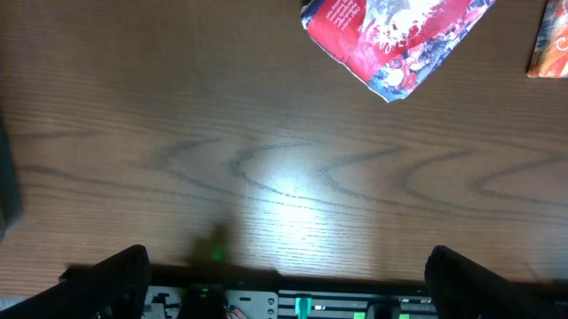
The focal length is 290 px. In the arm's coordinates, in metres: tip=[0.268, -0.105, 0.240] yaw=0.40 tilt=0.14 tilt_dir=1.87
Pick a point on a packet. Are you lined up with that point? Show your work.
Packet: at (391, 38)
Where the gripper would land: (282, 120)
Gap right in the picture ≈ 0.095 m
Gap up in the picture ≈ 0.085 m
Picture right, in the arm's axes = (cos(yaw), sin(yaw)) = (cos(0.40), sin(0.40)) = (0.921, 0.389)
Picture up, in the arm's axes = (-sin(yaw), cos(yaw)) = (-0.389, 0.921)
Move = gap right × picture right + gap up × picture up = 0.095 × (0.921, 0.389) + 0.085 × (-0.389, 0.921) = (0.054, 0.115) m
Target = tip + move = (0.268, -0.105) + (0.054, 0.115) = (0.322, 0.010) m
Length of the move = √(0.054² + 0.115²) = 0.127 m
Lined up (within 0.02 m)? 0.127 ≥ 0.02, so no
